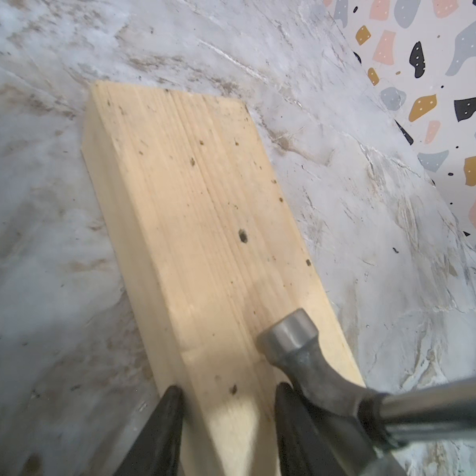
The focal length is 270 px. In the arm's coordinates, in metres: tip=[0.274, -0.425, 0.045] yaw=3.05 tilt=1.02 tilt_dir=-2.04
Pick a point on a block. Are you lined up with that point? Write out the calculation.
Block: at (202, 227)
Going straight down, the gripper lands at: (228, 398)
Offset right in the picture ≈ -0.017 m
Offset up in the picture ≈ 0.057 m
Picture right, in the arm's axes = (cos(yaw), sin(yaw)) = (cos(3.05), sin(3.05)) = (-0.996, 0.091)
Picture up, in the arm's axes = (-sin(yaw), cos(yaw)) = (-0.091, -0.996)
Move = offset right · picture right + offset up · picture up = -0.017 · (-0.996, 0.091) + 0.057 · (-0.091, -0.996) = (0.012, -0.058) m
Goal = tip + move = (0.274, -0.425) + (0.012, -0.058) = (0.286, -0.483) m
Distance to move = √(0.012² + (-0.058)²) = 0.059 m
Lined up (within 0.02 m)? 0.059 ≥ 0.02, so no
